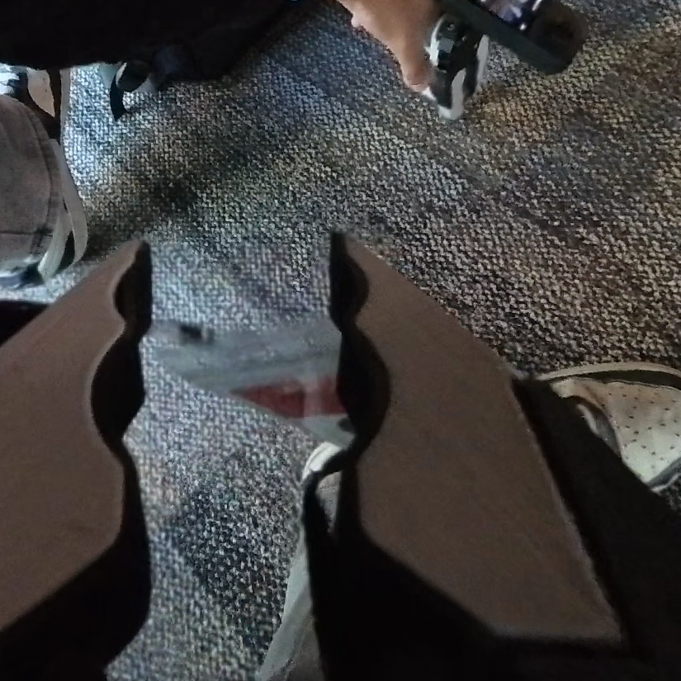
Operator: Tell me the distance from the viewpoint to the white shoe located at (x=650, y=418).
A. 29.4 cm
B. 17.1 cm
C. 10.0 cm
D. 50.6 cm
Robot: D.
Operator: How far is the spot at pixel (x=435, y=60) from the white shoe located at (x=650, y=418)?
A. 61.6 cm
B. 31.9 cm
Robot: B.
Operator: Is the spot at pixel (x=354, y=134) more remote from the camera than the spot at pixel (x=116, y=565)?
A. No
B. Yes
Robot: B.
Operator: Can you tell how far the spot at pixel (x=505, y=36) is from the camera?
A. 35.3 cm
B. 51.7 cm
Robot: B.
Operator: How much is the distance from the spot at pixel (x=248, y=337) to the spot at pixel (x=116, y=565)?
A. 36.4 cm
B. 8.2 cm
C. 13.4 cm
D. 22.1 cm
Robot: A.
